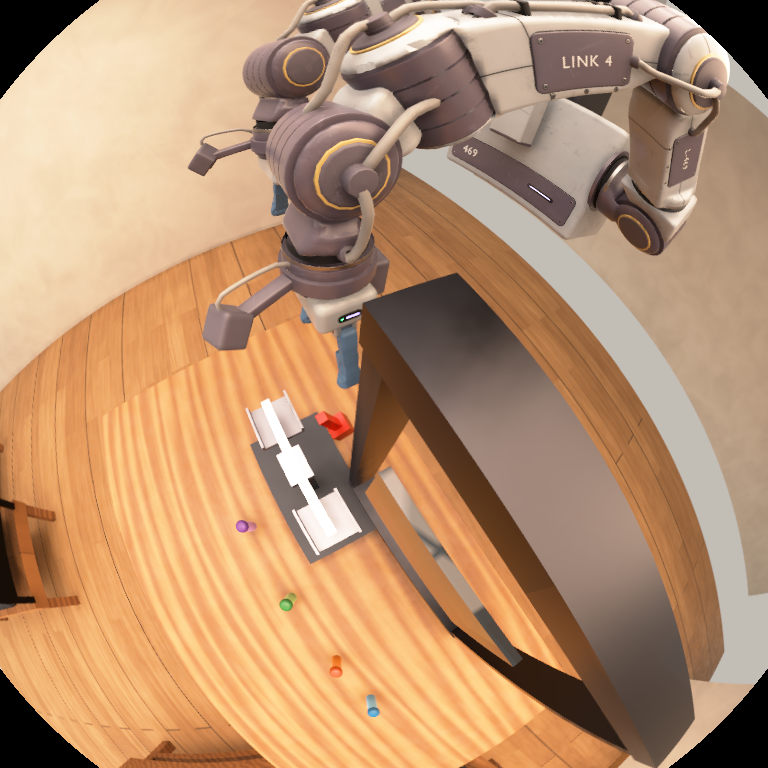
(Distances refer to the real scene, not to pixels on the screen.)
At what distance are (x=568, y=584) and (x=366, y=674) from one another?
0.662m

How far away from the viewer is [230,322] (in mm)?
145

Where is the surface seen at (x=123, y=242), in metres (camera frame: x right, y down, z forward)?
(-2.087, -1.134, 1.429)

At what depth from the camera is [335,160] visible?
9.6 cm

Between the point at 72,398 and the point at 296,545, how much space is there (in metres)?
2.325

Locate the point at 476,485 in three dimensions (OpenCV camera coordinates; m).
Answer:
(0.035, 0.038, 0.100)

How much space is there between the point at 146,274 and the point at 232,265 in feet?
2.893

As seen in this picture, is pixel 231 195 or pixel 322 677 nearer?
pixel 322 677

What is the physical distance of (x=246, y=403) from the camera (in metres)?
0.664

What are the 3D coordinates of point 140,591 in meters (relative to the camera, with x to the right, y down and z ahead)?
(-1.349, 1.150, 0.879)

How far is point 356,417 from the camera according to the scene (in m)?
0.242

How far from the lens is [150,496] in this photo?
1.675 ft

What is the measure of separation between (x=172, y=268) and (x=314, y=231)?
273.2 cm

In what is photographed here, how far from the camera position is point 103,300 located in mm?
1636

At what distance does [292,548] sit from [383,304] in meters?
0.595

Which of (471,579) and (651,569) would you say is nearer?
(651,569)

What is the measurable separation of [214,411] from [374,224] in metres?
2.416

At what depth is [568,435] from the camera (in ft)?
0.340

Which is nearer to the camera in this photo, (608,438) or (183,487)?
(183,487)

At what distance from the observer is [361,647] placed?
437mm

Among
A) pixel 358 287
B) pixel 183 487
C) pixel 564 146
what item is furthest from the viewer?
pixel 183 487

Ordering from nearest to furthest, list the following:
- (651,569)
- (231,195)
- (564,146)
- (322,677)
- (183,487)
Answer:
(651,569)
(564,146)
(322,677)
(183,487)
(231,195)

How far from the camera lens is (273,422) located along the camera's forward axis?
40.1 cm
